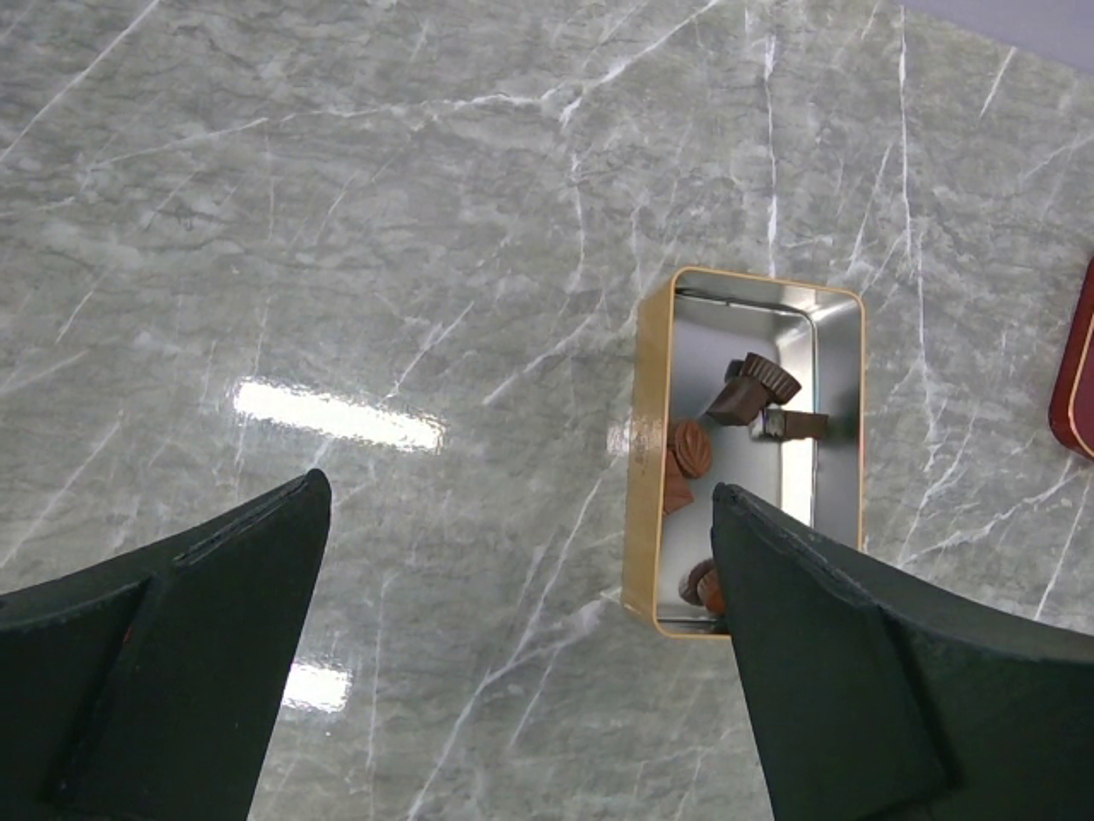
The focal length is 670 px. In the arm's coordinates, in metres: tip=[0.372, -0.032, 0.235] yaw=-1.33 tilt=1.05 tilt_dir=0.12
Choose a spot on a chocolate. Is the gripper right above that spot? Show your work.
Chocolate: pixel (689, 443)
Going straight down, the gripper lands at: (446, 510)
Error right in the image: about 0.132 m
Error up in the image: about 0.040 m
Image right, in the arm's axes = (cos(yaw), sin(yaw)) = (cos(-1.33), sin(-1.33)) = (0.238, -0.971)
Image up, in the arm's axes = (-sin(yaw), cos(yaw)) = (0.971, 0.238)
Move = error right * image right + error up * image up = 0.132 * (0.238, -0.971) + 0.040 * (0.971, 0.238) = (0.070, -0.119) m
Target = tip + move = (0.372, -0.032) + (0.070, -0.119) = (0.442, -0.151) m
Distance to move = sqrt(0.070^2 + (-0.119)^2) = 0.138 m
Lined up (within 0.02 m)? 0.138 >= 0.02, so no
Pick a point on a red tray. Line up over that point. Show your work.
Red tray: pixel (1072, 397)
Going straight down, the gripper lands at: (446, 510)
Error right in the image: about 0.398 m
Error up in the image: about 0.079 m
Image right, in the arm's axes = (cos(yaw), sin(yaw)) = (cos(-1.33), sin(-1.33)) = (0.238, -0.971)
Image up, in the arm's axes = (-sin(yaw), cos(yaw)) = (0.971, 0.238)
Move = error right * image right + error up * image up = 0.398 * (0.238, -0.971) + 0.079 * (0.971, 0.238) = (0.171, -0.368) m
Target = tip + move = (0.372, -0.032) + (0.171, -0.368) = (0.543, -0.400) m
Distance to move = sqrt(0.171^2 + (-0.368)^2) = 0.406 m
Lined up before the move (within 0.02 m)? 0.406 >= 0.02, so no
